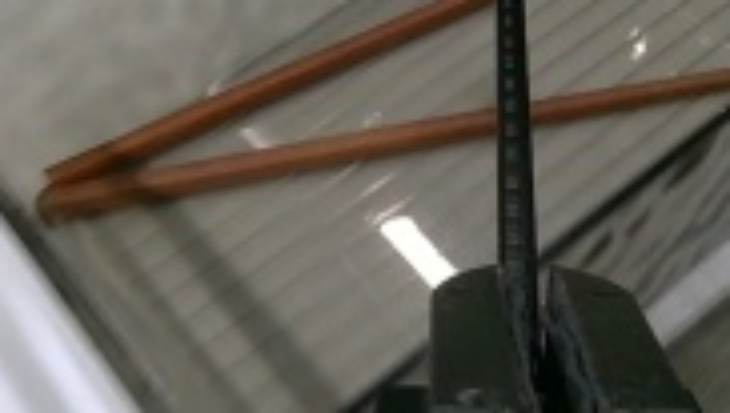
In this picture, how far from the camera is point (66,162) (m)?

Somewhere near 0.271 meters.

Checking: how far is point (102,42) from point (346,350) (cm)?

My estimate is 11.3 centimeters.

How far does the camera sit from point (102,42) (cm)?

Around 26.0 centimeters.

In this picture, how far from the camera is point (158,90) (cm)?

It's roughly 28.1 centimeters from the lens.

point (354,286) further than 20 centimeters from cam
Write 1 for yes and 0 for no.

1

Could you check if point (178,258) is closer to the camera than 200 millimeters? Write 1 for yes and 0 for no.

0

